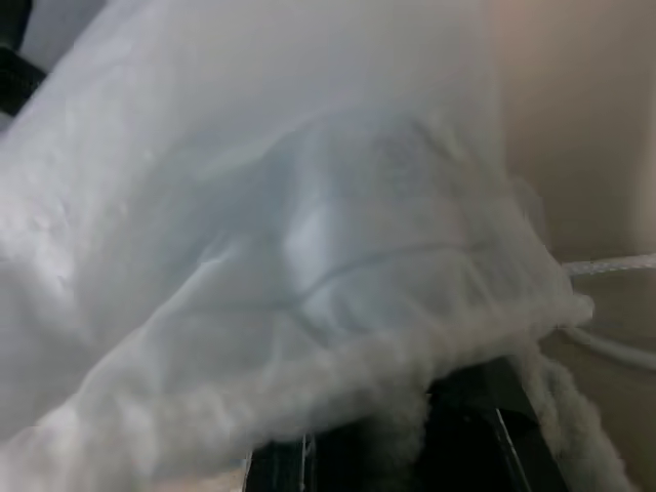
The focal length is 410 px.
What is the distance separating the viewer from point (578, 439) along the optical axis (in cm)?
6.8

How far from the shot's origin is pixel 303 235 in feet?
0.217

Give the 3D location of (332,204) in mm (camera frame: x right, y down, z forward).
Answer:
(2, -7, 66)

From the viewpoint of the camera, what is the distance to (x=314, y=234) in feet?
0.214

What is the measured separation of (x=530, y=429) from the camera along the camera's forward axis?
0.198 feet

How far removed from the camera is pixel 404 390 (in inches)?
2.38

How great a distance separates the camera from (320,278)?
0.207 ft

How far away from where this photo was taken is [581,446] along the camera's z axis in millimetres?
68

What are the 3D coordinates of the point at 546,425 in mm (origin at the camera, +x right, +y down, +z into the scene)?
(39, 31, 69)

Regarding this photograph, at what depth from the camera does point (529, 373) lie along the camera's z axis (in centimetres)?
6.9

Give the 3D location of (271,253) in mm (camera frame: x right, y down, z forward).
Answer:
(-9, 1, 68)

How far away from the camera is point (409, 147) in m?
0.074
